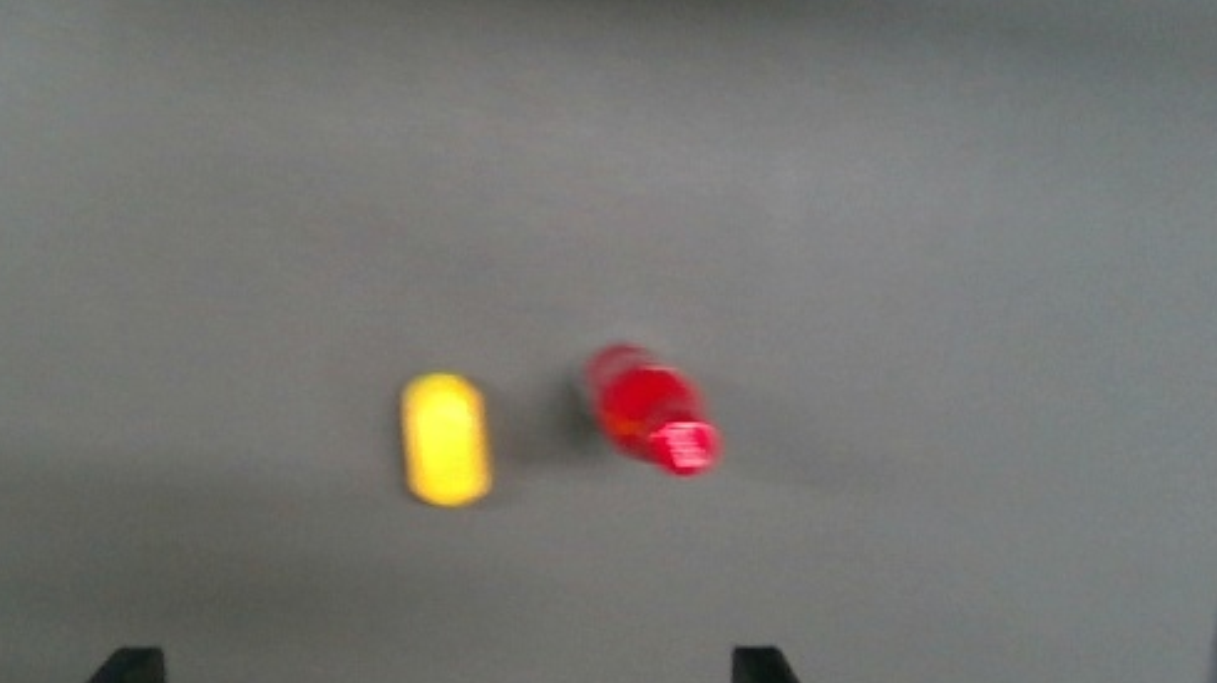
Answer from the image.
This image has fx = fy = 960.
1. Suppose each object is pasted where the other one was. Is the lemon now to the right or left of the coke bottle at <646, 408>?
Right.
2. If the photo were rotated 180 degrees, would the coke bottle at <646, 408> be to the left or right of the lemon?
Left.
